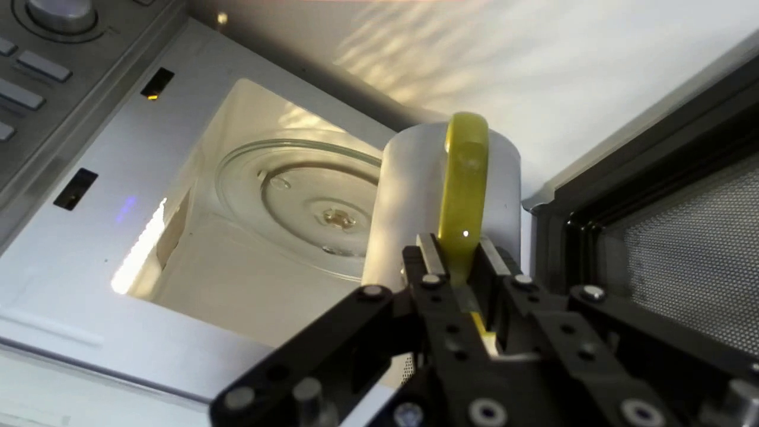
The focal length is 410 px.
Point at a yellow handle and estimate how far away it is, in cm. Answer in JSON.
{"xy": [467, 140], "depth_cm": 15.7}
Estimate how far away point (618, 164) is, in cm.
30.2
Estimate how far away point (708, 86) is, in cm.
25.5
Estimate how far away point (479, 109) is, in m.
0.331
